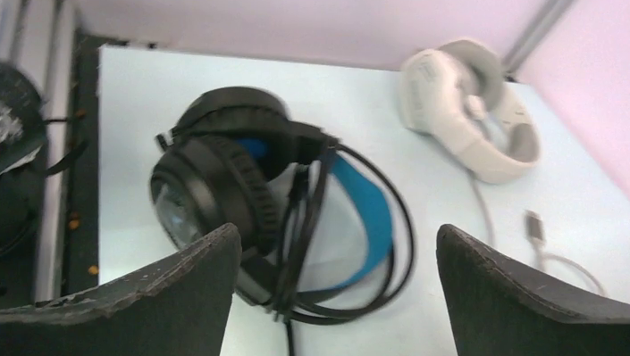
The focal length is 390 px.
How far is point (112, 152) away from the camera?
35.2 cm

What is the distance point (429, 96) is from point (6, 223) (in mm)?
407

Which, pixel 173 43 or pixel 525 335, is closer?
pixel 525 335

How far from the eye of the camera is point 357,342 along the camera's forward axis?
0.303 metres

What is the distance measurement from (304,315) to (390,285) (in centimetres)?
8.8

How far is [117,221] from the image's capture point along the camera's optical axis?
31.2 cm

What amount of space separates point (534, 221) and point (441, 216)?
0.441 ft

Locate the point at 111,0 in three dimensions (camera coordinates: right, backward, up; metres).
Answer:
(-0.243, -0.477, 0.213)

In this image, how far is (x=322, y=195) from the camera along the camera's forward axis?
0.302 meters

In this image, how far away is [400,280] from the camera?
1.086ft

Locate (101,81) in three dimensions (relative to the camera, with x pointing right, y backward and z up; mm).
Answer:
(-215, -402, 97)

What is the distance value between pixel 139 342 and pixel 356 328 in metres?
0.259

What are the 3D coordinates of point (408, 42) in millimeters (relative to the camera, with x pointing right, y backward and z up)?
(161, -651, 232)

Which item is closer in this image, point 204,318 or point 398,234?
point 204,318

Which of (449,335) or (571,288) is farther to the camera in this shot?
(449,335)

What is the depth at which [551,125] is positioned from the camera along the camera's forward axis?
634 mm

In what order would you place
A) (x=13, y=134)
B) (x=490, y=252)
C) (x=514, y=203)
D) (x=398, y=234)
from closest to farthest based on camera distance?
(x=490, y=252), (x=13, y=134), (x=398, y=234), (x=514, y=203)

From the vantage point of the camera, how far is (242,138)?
29.3 cm

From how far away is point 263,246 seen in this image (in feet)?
0.873

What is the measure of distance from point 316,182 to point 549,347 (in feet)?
0.823

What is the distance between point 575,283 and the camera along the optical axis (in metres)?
0.414

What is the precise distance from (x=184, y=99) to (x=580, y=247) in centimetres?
50.1

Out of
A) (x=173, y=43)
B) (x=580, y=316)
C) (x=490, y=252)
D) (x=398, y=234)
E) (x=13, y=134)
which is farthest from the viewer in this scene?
(x=173, y=43)
